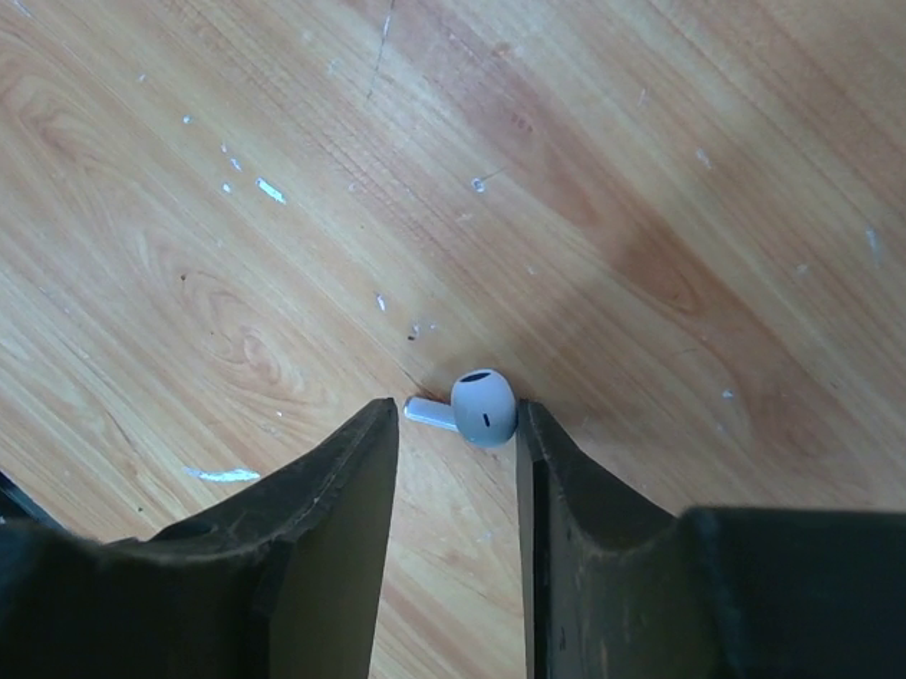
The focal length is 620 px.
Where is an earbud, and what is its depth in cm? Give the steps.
Location: (477, 415)
Edge pixels: (452, 388), (477, 446)
Size in pixels = sqrt((477 - 452)^2 + (446 - 388)^2) = 63 px
Actual size: about 1.6 cm
Depth = focal length * actual size / size in pixels = 620 * 1.6 / 63 = 15.7 cm
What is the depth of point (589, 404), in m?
0.145
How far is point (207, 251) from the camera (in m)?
0.166
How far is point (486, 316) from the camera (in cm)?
14.4
